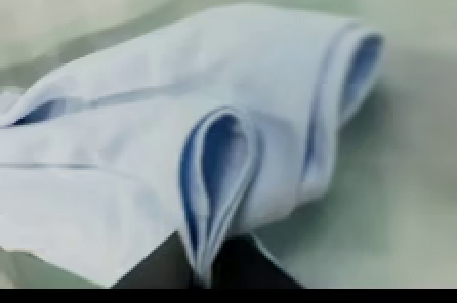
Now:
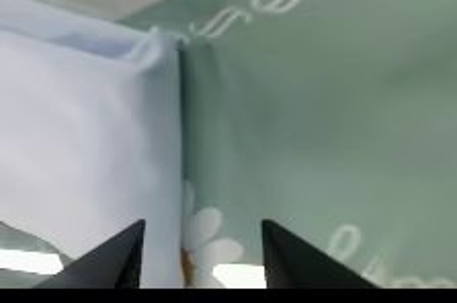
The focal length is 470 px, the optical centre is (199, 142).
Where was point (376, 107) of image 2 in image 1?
out of view
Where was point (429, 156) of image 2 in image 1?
out of view
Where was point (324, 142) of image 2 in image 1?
out of view
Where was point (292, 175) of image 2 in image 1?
out of view
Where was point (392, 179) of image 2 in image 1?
out of view
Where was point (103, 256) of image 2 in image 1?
on the gripper
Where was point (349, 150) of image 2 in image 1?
out of view
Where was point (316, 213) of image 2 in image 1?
out of view
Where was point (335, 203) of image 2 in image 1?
out of view
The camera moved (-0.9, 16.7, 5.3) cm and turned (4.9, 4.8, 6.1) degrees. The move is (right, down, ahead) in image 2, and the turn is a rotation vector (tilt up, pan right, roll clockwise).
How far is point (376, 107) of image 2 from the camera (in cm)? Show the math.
Match in image 1: out of view, so can't triangulate
Depth ≈ 18.1 cm
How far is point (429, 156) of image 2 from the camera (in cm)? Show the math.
Match in image 1: out of view, so can't triangulate
Depth ≈ 17.4 cm
